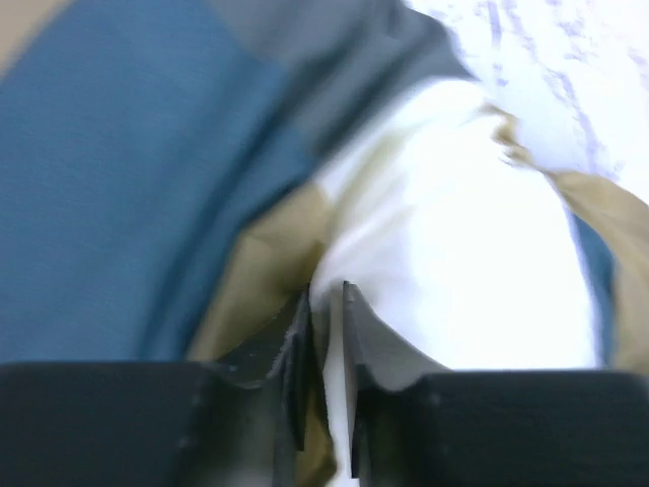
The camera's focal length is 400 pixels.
Say which is nearer to the lens: the point at column 609, row 49 or the tan pillowcase seen at column 274, row 254.
The tan pillowcase seen at column 274, row 254.
Say which is nearer to the lens: the point at column 97, row 245 or the point at column 537, row 135.
The point at column 97, row 245.
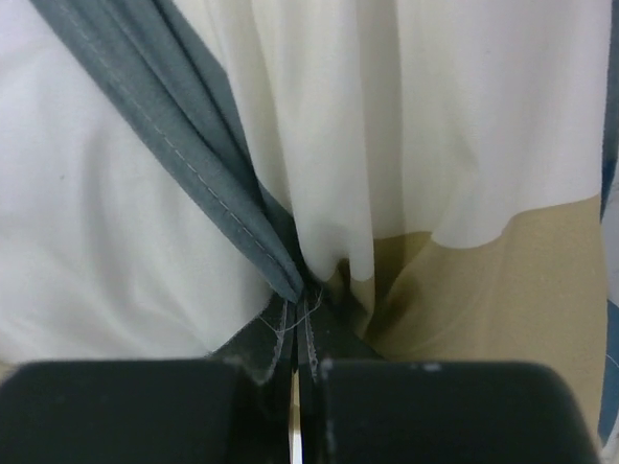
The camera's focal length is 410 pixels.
Say which is nearer to the lens: the pillow seen at column 75, row 239 or the pillowcase seen at column 180, row 145.
The pillowcase.
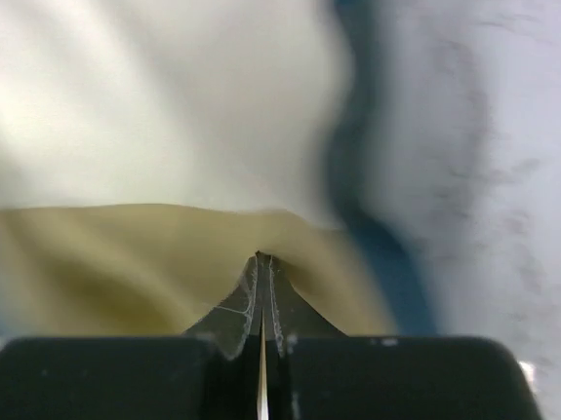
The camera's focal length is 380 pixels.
Say which is nearer to the lens: the point at column 339, row 344 or the point at column 456, row 28.
The point at column 339, row 344.
